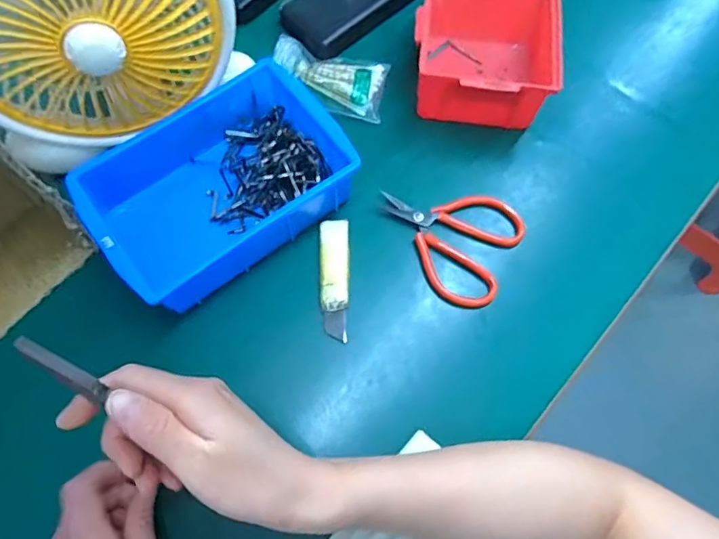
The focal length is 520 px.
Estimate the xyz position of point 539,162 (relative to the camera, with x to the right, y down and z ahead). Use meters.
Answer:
(0.174, -0.104, 0.498)

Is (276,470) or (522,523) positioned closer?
(276,470)

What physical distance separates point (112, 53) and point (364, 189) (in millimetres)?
223

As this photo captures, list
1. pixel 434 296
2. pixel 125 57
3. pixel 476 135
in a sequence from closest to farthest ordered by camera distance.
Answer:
pixel 125 57
pixel 434 296
pixel 476 135

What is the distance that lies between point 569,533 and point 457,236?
239 mm

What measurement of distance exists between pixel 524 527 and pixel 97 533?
0.264 m

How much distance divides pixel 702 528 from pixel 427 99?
38.9 centimetres

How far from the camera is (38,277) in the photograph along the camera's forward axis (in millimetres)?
439

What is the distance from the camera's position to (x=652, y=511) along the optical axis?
1.098ft

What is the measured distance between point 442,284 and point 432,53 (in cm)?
25.2

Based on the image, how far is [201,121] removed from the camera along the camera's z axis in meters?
0.461

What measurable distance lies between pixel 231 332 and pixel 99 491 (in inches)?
5.71

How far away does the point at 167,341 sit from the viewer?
420 millimetres

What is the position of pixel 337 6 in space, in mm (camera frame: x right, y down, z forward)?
(-22, -265, 520)

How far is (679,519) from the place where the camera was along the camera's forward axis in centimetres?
32.9

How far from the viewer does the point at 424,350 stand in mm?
425

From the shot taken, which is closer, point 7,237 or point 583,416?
point 7,237

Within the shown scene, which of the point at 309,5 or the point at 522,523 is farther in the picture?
the point at 309,5

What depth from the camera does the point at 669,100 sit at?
52.4 centimetres

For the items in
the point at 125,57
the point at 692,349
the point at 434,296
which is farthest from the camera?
the point at 692,349

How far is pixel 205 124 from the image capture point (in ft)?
1.525

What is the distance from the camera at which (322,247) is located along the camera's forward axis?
1.464 feet

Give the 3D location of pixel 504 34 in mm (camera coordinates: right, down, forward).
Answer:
(150, -244, 535)
